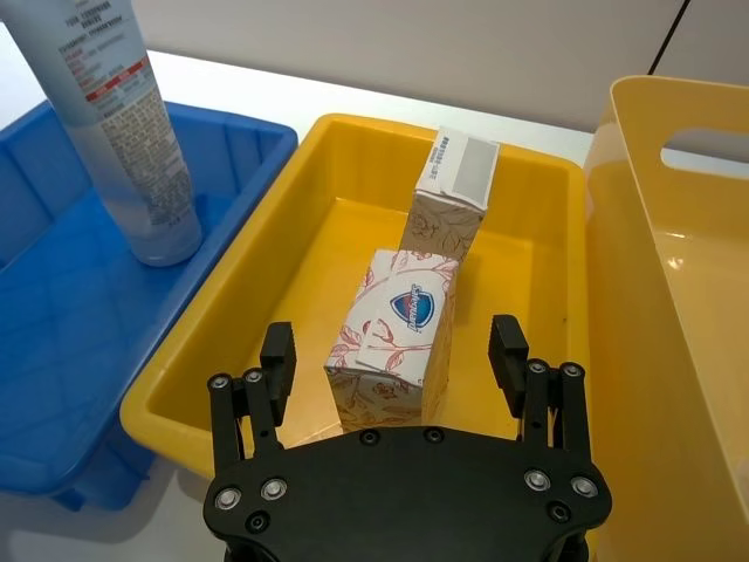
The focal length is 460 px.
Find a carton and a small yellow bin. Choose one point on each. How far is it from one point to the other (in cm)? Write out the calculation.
Carton: at (453, 186), depth ≈ 20.2 cm
Small yellow bin: at (334, 207), depth ≈ 33.3 cm
Difference across the image ≈ 6.5 cm
Depth difference = 33.3 - 20.2 = 13.1 cm
Straight-line distance = sqrt(difference across the image^2 + depth difference^2) = sqrt(6.5^2 + 13.1^2) = 14.6 cm
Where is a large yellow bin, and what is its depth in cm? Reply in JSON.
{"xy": [667, 227], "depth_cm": 32.8}
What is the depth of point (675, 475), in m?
0.151
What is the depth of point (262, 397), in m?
0.143
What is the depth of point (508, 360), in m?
0.159
